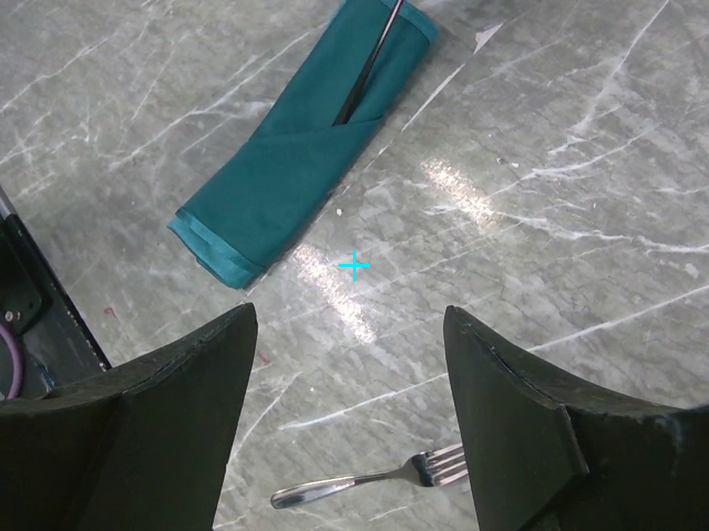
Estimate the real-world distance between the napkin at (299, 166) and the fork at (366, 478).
234 mm
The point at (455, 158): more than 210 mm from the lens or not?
yep
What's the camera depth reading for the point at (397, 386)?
310 mm
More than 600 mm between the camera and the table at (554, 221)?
nope
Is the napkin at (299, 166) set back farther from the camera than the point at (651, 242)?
yep
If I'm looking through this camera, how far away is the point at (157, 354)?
98 mm
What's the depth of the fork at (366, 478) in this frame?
312 mm
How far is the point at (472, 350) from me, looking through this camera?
109 mm
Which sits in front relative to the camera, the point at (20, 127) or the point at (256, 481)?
the point at (256, 481)
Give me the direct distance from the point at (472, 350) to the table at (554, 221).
205 mm
